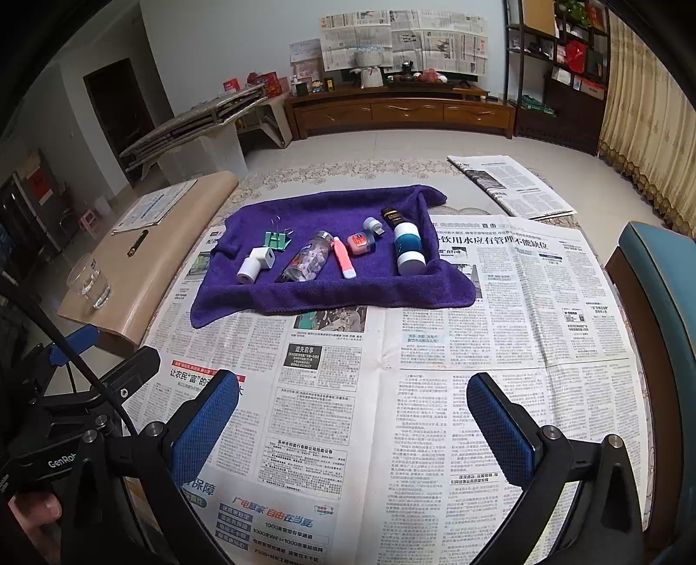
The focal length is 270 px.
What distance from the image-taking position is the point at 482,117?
62.46 inches

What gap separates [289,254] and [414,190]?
23.2 cm

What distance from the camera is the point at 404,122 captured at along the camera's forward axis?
1.773m

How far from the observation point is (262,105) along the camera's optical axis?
62.97 inches

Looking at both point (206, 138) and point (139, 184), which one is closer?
point (206, 138)

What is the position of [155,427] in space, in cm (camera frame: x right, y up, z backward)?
(-6.5, -4.3, -6.2)

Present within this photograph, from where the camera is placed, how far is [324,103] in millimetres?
1696

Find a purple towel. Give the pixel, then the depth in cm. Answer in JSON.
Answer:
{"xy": [244, 300], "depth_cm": 34.4}

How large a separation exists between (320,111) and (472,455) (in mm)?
2266

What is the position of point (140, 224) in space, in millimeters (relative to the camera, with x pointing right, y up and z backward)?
(-553, 188, -515)

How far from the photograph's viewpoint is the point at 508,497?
0.172m

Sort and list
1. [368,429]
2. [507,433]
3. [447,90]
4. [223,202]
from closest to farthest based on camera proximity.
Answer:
[507,433]
[368,429]
[223,202]
[447,90]

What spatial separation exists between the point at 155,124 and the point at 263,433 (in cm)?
454.2

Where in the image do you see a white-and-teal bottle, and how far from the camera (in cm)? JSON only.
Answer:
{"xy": [409, 248], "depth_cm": 33.4}

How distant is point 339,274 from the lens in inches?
14.46

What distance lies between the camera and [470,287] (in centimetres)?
31.8

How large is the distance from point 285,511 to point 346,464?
0.083m

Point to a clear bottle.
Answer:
(310, 262)

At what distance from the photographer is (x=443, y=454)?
0.216m

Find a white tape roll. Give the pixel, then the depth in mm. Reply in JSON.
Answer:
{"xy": [249, 268], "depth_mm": 366}

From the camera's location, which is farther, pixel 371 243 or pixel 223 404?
pixel 371 243

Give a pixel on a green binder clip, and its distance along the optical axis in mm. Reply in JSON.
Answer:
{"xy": [279, 239], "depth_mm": 412}

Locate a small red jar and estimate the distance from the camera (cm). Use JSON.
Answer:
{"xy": [361, 244], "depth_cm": 37.2}
